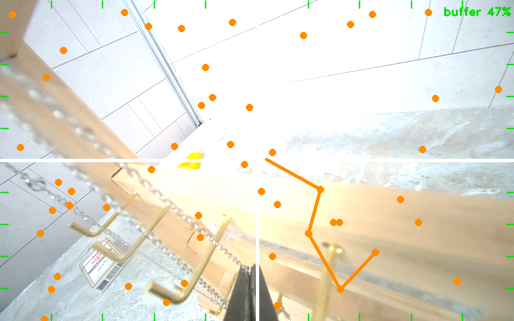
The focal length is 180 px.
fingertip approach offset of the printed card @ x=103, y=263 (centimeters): 16
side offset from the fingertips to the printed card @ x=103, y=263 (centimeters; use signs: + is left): 27
